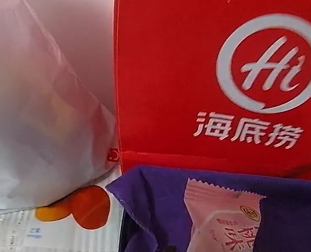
The depth of the spot at (49, 178) is 22 cm.
Looking through the camera, the red paper bag at pixel (258, 44) is about 16 cm away.
Seen from the camera, the spot at (112, 123) lies further off than the purple cloth at pixel (304, 233) by about 7 cm.
The spot at (166, 63) has a depth from the camera of 18 cm.
The camera sees the spot at (271, 210) at a depth of 24 cm.
